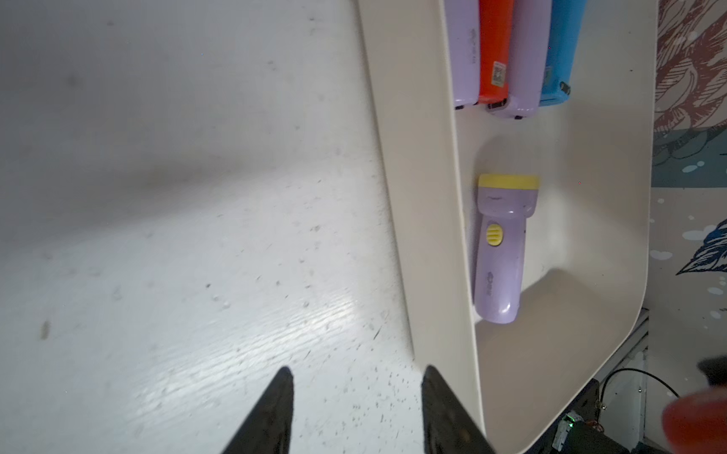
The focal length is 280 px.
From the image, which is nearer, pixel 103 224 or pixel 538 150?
pixel 103 224

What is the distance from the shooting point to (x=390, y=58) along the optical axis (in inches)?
6.40

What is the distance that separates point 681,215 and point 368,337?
0.585m

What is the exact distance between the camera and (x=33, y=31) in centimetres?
11.3

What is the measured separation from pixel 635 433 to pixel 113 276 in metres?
0.860

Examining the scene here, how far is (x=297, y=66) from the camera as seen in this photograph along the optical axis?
170 millimetres

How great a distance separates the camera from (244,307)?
0.566 ft

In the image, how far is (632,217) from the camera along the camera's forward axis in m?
0.289

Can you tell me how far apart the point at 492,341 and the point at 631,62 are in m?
0.269

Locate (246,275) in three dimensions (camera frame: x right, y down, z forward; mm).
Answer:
(-71, 27, 171)

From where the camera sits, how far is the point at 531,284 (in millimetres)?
329

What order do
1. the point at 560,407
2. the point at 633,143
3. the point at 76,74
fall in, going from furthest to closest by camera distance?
the point at 633,143 → the point at 560,407 → the point at 76,74

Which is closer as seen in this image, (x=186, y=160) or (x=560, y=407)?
(x=186, y=160)

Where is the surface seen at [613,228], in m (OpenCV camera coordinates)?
(0.260, 0.002, 0.304)

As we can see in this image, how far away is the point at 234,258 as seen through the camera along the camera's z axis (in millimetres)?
166

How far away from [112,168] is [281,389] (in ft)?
0.423

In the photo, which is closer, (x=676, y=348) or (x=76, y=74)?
(x=76, y=74)

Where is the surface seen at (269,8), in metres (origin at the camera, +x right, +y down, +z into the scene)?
(-0.054, -0.117, 0.158)

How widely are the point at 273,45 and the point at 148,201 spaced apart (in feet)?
0.347

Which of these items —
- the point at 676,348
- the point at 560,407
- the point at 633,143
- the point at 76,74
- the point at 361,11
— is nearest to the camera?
the point at 76,74

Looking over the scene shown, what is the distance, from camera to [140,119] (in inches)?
5.32

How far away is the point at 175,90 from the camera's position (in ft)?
0.461

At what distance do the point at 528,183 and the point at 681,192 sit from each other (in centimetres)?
45.4
